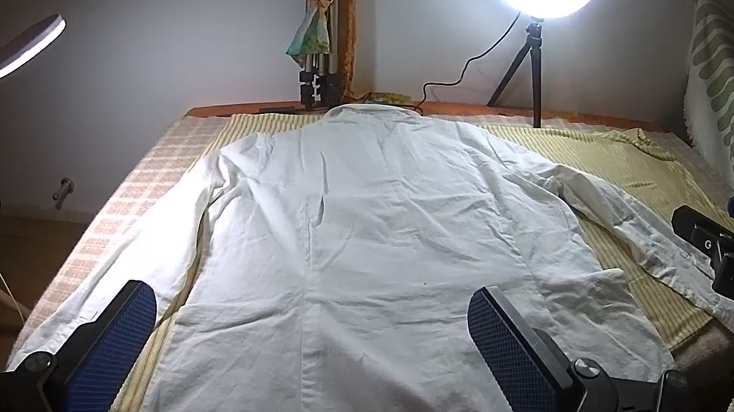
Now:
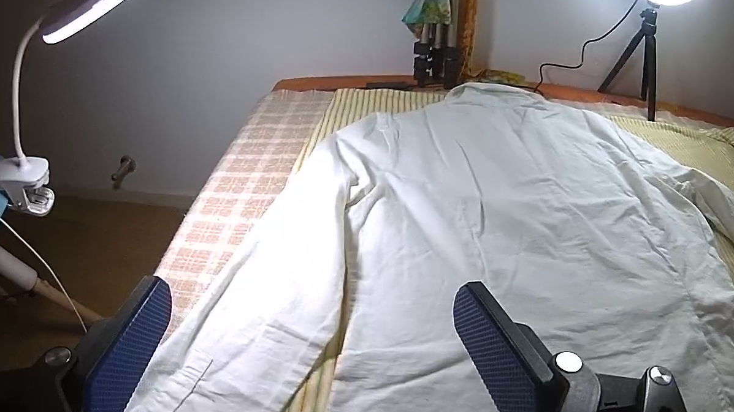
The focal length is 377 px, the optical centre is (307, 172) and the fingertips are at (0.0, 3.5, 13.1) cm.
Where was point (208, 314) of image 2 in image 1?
[98, 280]
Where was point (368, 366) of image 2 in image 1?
[200, 315]
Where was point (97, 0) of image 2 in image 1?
[21, 53]
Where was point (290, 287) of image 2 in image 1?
[156, 260]
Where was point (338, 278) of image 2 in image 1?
[189, 252]
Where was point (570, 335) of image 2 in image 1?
[381, 302]
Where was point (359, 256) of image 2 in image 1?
[212, 239]
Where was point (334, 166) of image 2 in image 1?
[205, 173]
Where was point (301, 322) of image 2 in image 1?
[159, 283]
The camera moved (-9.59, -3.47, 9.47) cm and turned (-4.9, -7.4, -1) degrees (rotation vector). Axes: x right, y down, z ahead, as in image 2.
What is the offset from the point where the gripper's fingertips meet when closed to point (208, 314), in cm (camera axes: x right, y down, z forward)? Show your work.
Match in image 1: (98, 280)
Lens distortion: too large to triangulate
Estimated depth ≈ 29.1 cm
Right of the camera ≈ -8.3 cm
Down from the camera ≈ 11.8 cm
From the fingertips = (right, down, depth) - fingertips = (-8.3, 11.8, 29.1) - (0.0, 3.5, 13.1) = (-8.3, 8.3, 16.0) cm
Between the fingers? no
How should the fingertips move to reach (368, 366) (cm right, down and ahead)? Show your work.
Match in image 1: (200, 315)
Lens distortion: too large to triangulate
Estimated depth ≈ 23.0 cm
Right of the camera ≈ 4.2 cm
Down from the camera ≈ 13.2 cm
From the fingertips = (right, down, depth) - fingertips = (4.2, 13.2, 23.0) - (0.0, 3.5, 13.1) = (4.2, 9.7, 9.9) cm
Between the fingers? no
